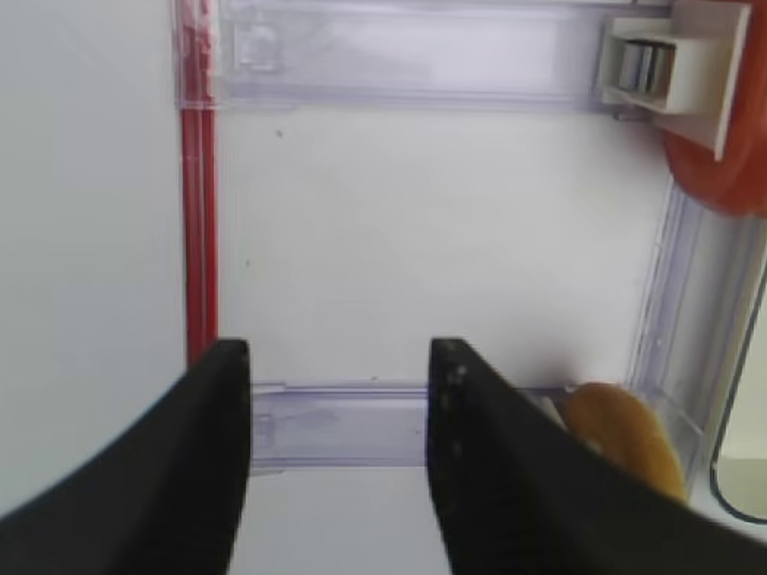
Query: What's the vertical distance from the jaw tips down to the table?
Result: ~126 millimetres
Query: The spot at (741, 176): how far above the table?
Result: ~57 millimetres
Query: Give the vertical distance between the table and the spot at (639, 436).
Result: ~62 millimetres
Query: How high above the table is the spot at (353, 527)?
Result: ~0 millimetres
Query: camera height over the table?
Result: ~229 millimetres
